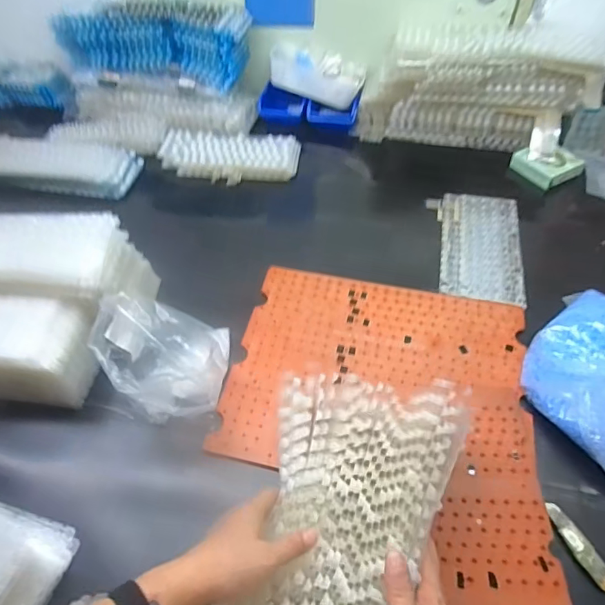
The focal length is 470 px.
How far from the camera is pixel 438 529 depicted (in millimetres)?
583

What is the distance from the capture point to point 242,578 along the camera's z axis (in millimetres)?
405

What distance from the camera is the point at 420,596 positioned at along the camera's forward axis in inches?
17.24

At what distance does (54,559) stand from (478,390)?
0.587 metres

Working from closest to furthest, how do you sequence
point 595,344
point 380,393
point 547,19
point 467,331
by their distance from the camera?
point 380,393 < point 595,344 < point 467,331 < point 547,19

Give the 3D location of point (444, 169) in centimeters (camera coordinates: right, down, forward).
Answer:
(36.2, -34.0, 120.4)

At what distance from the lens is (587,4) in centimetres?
93.5

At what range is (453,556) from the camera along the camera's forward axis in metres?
0.566

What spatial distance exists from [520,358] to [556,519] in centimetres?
23.0

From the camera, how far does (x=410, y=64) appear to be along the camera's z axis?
37.89 inches

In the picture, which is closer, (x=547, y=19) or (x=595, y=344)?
(x=595, y=344)

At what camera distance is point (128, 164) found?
3.487 ft

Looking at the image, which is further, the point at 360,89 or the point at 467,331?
the point at 360,89

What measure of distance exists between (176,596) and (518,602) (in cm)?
38.2

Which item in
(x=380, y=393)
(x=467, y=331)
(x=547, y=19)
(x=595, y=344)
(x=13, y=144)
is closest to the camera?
(x=380, y=393)

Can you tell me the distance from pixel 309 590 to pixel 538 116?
3.272 ft

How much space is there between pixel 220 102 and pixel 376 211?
0.496 metres

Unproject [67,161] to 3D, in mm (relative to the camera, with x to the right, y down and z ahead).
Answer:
(-553, -332, 1076)

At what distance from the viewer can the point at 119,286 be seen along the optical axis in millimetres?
720

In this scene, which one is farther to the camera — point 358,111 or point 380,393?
point 358,111

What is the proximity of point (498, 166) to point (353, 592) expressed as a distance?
3.400 feet

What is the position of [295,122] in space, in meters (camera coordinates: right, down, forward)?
(-0.018, -0.466, 1.202)

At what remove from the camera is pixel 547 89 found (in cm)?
97.2
